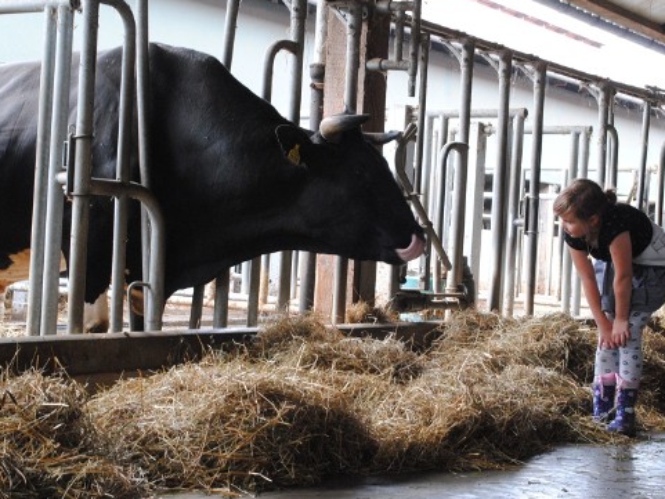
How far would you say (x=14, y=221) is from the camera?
6.44 metres

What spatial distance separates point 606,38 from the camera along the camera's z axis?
60.6ft

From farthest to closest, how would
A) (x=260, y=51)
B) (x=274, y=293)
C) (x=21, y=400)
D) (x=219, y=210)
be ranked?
(x=260, y=51), (x=274, y=293), (x=219, y=210), (x=21, y=400)

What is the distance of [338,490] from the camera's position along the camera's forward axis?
3.52 metres

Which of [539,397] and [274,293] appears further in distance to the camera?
[274,293]

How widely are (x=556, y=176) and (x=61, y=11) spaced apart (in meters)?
20.5

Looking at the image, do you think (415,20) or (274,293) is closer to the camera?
(415,20)

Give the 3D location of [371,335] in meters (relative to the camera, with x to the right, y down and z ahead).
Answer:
(0.21, 0.45, 6.08)

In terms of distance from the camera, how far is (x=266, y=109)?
6053 millimetres

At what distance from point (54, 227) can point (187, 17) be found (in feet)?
31.6

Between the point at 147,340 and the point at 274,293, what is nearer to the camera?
the point at 147,340

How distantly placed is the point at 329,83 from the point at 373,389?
2723 millimetres

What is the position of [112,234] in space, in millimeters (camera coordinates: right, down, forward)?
(-1092, -76, 5710)

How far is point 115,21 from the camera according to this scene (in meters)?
13.3

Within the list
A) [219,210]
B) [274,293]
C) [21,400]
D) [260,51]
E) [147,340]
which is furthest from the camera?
[260,51]

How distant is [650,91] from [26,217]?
6046 mm

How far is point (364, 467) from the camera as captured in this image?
3844 millimetres

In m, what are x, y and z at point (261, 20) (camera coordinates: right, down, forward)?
(-0.92, -3.00, 15.01)

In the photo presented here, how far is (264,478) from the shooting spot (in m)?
3.48

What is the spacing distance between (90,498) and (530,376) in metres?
2.64

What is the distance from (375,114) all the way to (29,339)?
3333 millimetres

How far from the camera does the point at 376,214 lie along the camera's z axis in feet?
20.1

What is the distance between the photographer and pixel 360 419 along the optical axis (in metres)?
4.02
